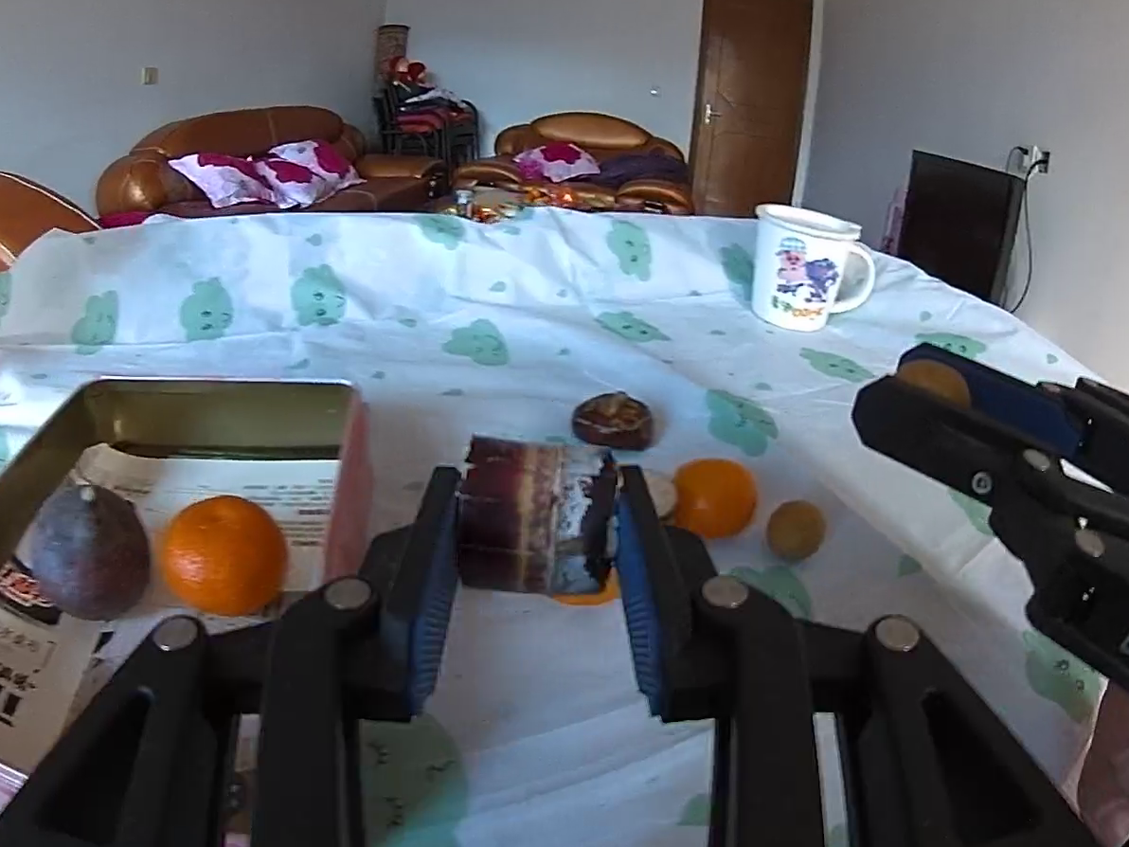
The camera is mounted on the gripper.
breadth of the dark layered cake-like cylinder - 1.1 in
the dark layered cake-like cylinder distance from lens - 4.2 in
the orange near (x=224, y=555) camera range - 6.3 in
